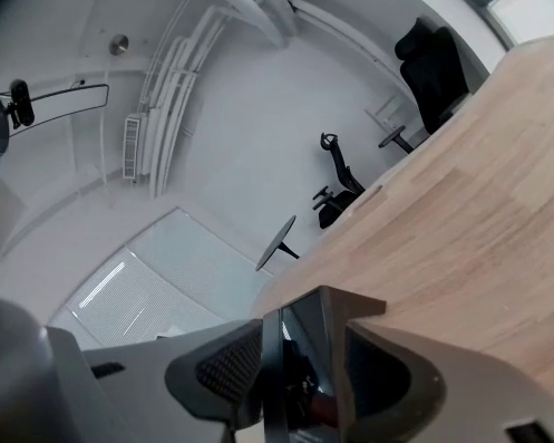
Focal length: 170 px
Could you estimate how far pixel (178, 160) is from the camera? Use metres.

About 2.67 m

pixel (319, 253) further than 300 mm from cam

Yes

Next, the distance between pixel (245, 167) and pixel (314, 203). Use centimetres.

About 108 cm

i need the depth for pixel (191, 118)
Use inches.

About 89 in

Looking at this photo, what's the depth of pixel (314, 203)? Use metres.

About 2.23 m

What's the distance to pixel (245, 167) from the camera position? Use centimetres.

About 234 cm

